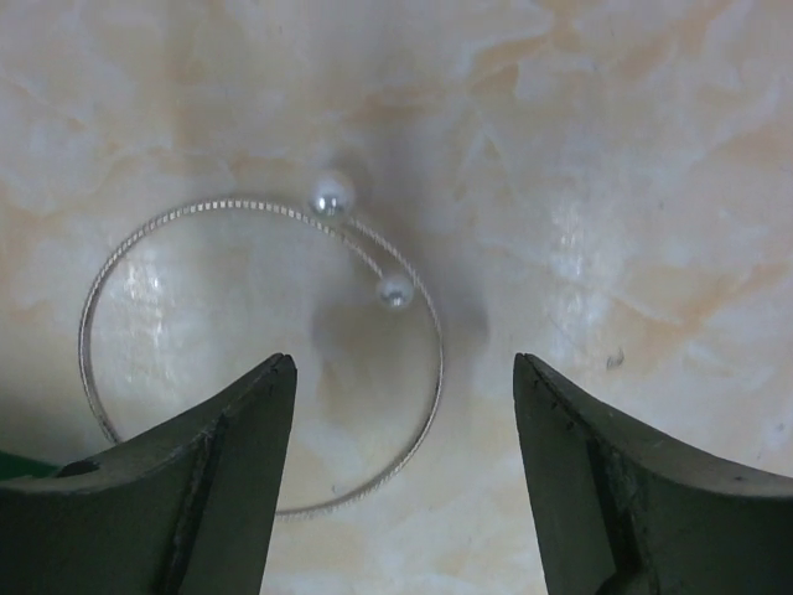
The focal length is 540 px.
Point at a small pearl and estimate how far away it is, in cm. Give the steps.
Pixel: (333, 197)
Opposite edges: (326, 221), (340, 172)
Size in the image = √((340 - 326)² + (221 - 172)²) = 51 px
Real size ≈ 1.5 cm
Depth = focal length · real size / size in the image = 540 · 1.5 / 51 = 15.9 cm
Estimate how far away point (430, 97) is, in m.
0.15
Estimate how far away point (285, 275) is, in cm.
16.0
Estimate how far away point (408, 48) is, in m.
0.14
